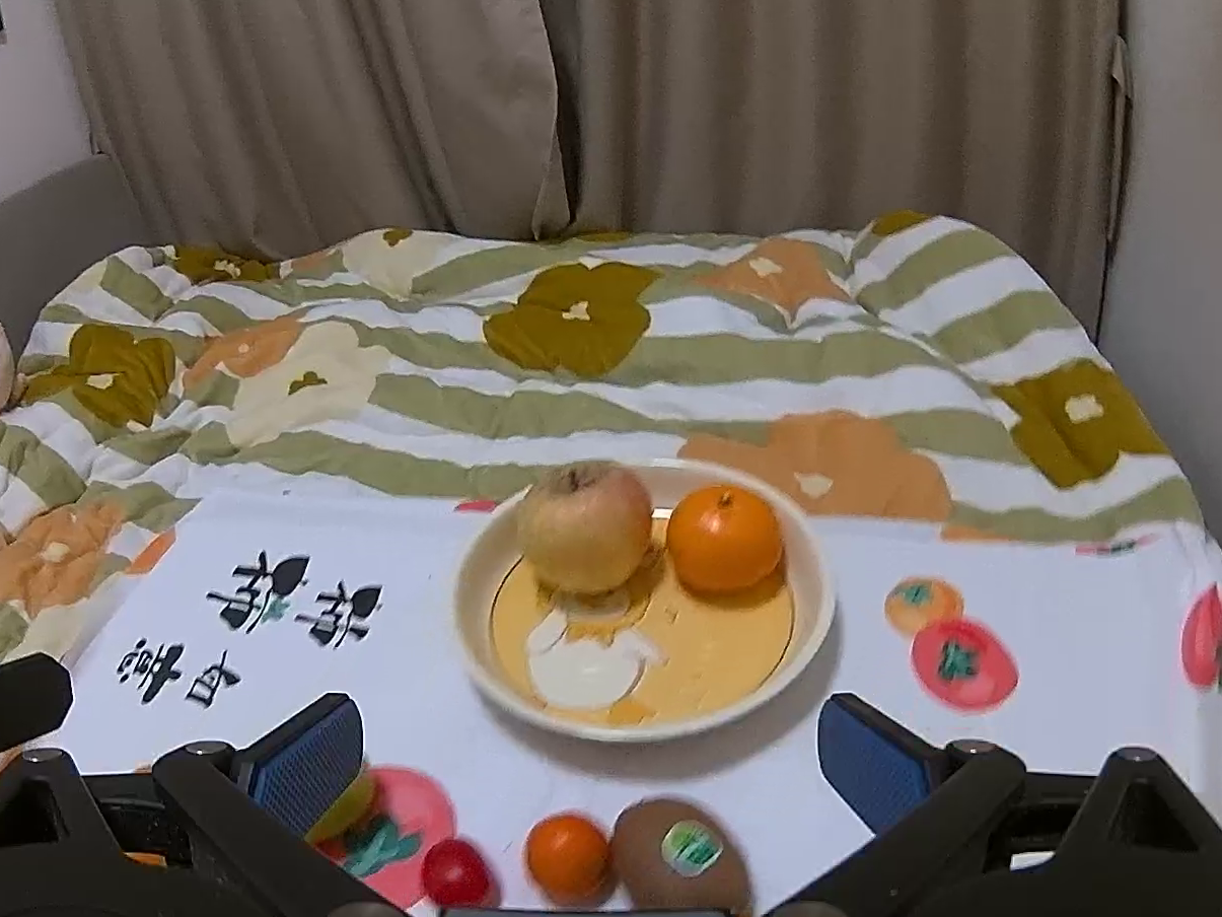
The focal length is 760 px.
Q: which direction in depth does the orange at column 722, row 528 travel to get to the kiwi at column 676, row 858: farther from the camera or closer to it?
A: closer
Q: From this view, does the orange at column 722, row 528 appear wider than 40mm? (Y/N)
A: Y
